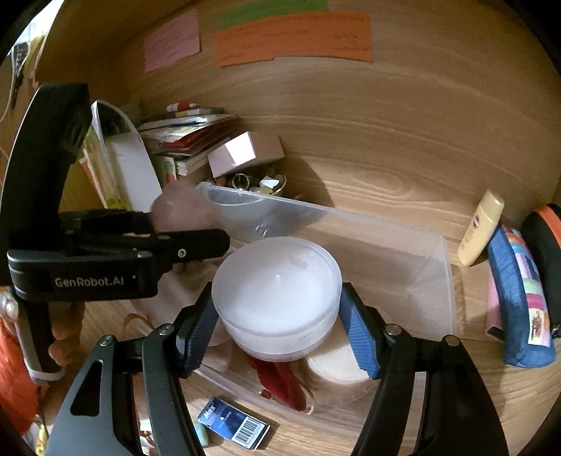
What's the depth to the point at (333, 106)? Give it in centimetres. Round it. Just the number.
22

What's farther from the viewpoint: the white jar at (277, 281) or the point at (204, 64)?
point at (204, 64)

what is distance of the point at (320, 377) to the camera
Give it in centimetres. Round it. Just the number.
9

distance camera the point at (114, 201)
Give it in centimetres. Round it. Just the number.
29

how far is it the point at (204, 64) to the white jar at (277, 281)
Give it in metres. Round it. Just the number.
0.33

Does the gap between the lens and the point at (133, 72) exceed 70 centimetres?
no

